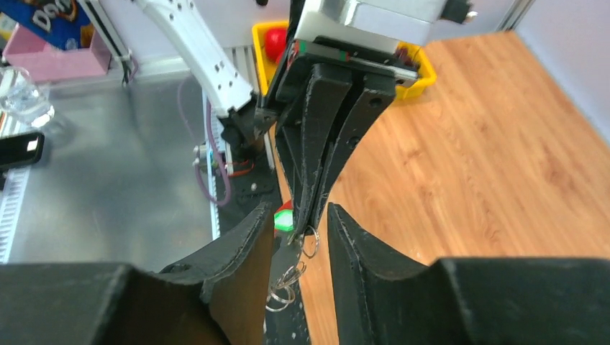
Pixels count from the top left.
(1) What's the camera's distance to the surface at (385, 254), in cm?
Solution: Looks like 8.2 centimeters.
(2) Please identify which of the surface at (513, 192) and the surface at (288, 219) is nearest the camera.
Solution: The closer one is the surface at (288, 219).
(3) Tell me the distance between the camera and the surface at (482, 39). I need it in cm.
Solution: 81.3 centimeters.
(4) What distance is the surface at (480, 61) from the camera at, in cm?
Solution: It's roughly 77.2 centimeters from the lens.
(5) What's the length of the vector from the surface at (480, 61) to the surface at (293, 233), in cm?
Solution: That's roughly 78.0 centimeters.
(6) Depth estimate for the surface at (121, 231), please. I need it in cm.
Solution: The depth is 53.8 centimeters.
(7) Tell me the distance from the viewpoint to the surface at (293, 233). I need it in cm.
Solution: It's roughly 22.9 centimeters from the lens.
(8) Find the distance between the surface at (482, 39) and the surface at (385, 254). I need it in cm.
Solution: 93.9 centimeters
